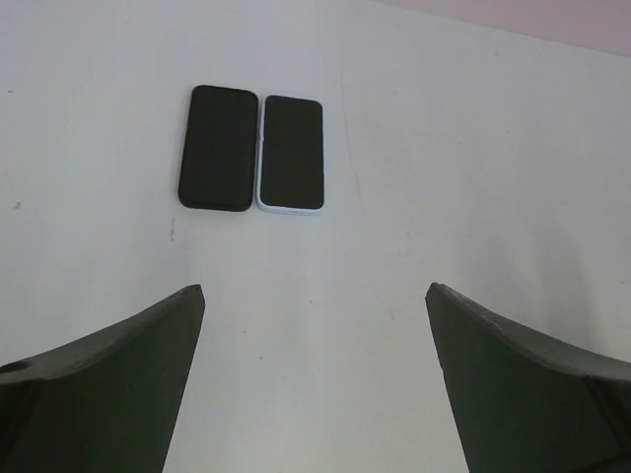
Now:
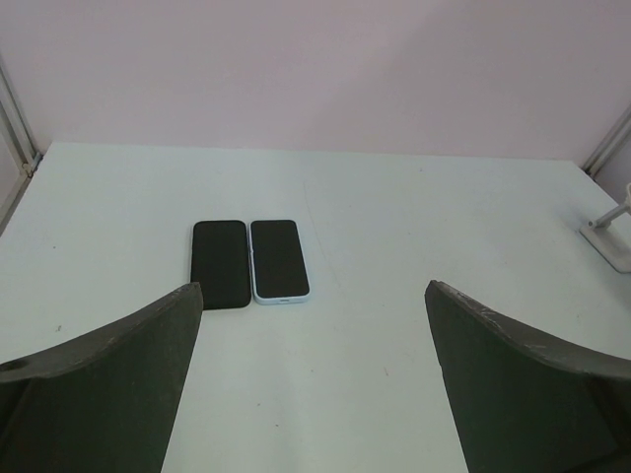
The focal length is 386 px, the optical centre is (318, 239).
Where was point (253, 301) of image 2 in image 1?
[255, 205]
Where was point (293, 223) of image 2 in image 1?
[319, 106]
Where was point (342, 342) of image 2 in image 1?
[351, 273]
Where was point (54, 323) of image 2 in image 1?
[13, 200]
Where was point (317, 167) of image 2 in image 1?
[364, 26]
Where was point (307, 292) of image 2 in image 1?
[320, 205]
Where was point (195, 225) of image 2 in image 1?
[194, 89]
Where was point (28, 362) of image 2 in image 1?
on the gripper
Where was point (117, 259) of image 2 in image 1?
[93, 124]
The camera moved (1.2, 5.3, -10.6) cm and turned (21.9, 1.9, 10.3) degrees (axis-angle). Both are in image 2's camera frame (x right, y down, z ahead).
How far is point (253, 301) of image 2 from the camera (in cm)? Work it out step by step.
Match in image 1: (255, 205)
Lens distortion: small
Corrected for the turn = (255, 205) rotated by (-21.9, -1.9, -10.3) degrees = (247, 370)
Parallax in y = 370 - 301 = 69 px
Pixels from centre = 370 - 239 = 131 px
Depth = (focal length * move down - pixels from centre * move ahead) / parallax = (386 * 5.3 - 131 * (-10.6)) / 69 = (2045.8 - (-1388.6)) / 69 = 3434.4 / 69 = 49.8 cm
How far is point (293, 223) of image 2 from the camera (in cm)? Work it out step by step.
Match in image 1: (319, 106)
Lens distortion: small
Corrected for the turn = (319, 106) rotated by (-21.9, -1.9, -10.3) degrees = (297, 261)
Parallax in y = 261 - 223 = 38 px
Pixels from centre = 261 - 239 = 22 px
Depth = (focal length * move down - pixels from centre * move ahead) / parallax = (386 * 5.3 - 22 * (-10.6)) / 38 = (2045.8 - (-233.2)) / 38 = 2279 / 38 = 60.0 cm
